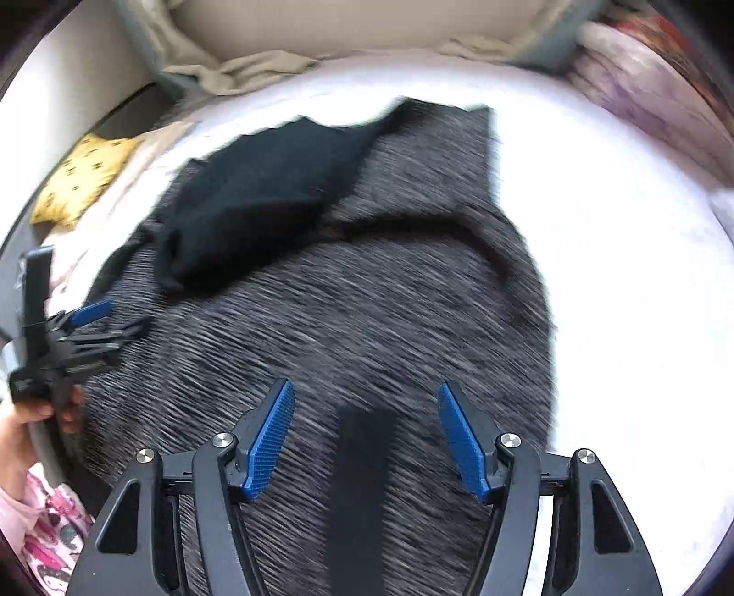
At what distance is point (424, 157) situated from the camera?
23.3 centimetres

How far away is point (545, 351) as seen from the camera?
0.13m

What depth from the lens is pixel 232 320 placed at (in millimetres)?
180

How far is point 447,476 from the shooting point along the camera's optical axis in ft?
0.37

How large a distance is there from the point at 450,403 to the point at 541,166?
9.84 inches

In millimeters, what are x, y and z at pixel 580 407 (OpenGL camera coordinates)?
(113, -49, -110)

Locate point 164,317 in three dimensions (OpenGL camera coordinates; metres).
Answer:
(-0.173, -0.003, -0.202)

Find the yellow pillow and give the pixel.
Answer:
[82, 179]

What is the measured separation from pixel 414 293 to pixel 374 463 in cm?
9.8

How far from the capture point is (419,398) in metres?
0.13

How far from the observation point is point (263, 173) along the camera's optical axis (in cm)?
21.6

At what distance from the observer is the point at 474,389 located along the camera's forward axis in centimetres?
13.0

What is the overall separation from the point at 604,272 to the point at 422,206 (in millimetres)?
142

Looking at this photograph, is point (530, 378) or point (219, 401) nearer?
point (530, 378)

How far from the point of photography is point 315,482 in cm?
11.7

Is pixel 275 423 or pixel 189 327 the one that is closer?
pixel 275 423

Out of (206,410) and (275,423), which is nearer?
(275,423)

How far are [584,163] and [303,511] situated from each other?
378mm
